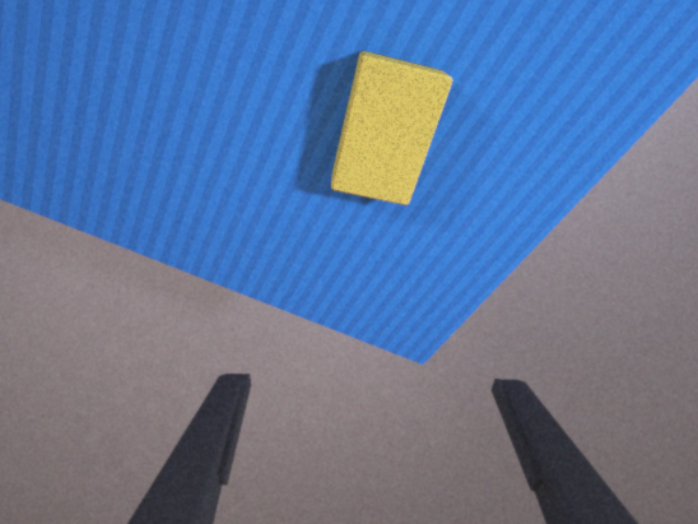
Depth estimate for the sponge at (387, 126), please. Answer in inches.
12.7 inches

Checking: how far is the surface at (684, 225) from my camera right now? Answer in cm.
113.1 centimetres

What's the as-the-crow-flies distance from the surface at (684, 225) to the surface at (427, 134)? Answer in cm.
118.9 centimetres

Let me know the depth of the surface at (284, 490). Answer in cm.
196.2 centimetres

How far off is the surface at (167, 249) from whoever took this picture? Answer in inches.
17.0 inches

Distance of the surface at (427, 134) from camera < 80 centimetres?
yes

